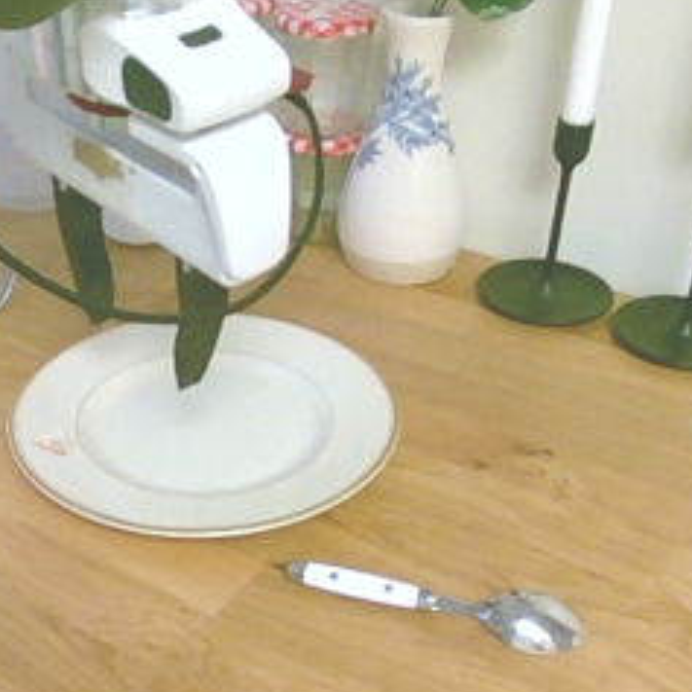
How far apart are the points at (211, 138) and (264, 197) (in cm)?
3.7
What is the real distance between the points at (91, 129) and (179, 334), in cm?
11.4
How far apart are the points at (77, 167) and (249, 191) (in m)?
0.134
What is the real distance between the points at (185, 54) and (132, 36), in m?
0.024
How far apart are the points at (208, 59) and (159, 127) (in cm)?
3.7
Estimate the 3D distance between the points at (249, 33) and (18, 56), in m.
0.152
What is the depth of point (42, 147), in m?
0.629
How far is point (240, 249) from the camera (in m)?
0.531
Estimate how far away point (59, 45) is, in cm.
51.9
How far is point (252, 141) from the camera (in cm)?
51.3
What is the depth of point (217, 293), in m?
0.599
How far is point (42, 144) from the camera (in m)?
0.627
